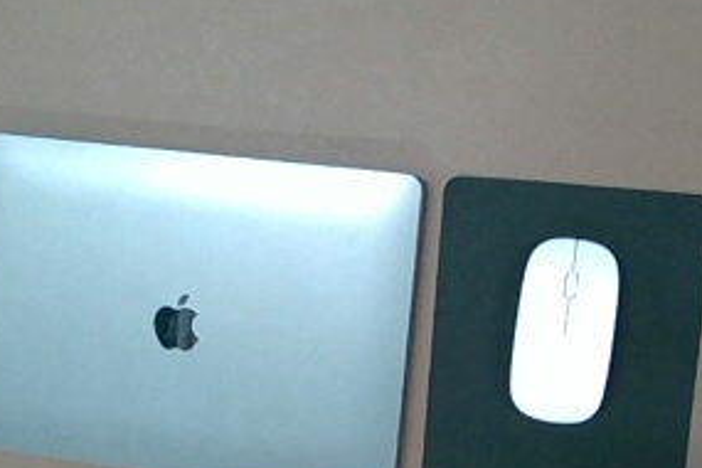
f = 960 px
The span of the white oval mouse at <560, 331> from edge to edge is 6.1 cm.
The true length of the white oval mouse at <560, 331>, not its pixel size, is 11.4 cm.
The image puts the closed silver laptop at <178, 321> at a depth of 61.3 cm.
